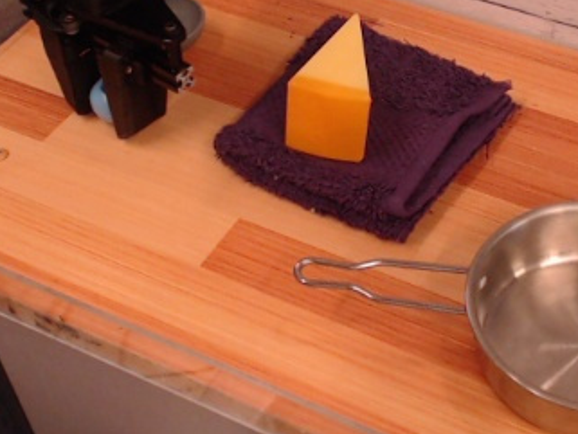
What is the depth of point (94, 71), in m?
0.516
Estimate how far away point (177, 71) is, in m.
0.465
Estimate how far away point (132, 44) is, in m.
0.468
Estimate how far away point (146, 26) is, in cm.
45.8
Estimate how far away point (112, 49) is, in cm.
47.0
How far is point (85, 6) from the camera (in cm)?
46.3
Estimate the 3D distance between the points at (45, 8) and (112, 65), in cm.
5.1
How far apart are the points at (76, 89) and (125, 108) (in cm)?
4.1
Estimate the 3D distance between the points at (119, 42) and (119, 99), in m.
0.026
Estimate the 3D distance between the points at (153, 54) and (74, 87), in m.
0.059
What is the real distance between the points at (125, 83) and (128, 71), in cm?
0.6
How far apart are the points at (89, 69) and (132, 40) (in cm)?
5.4
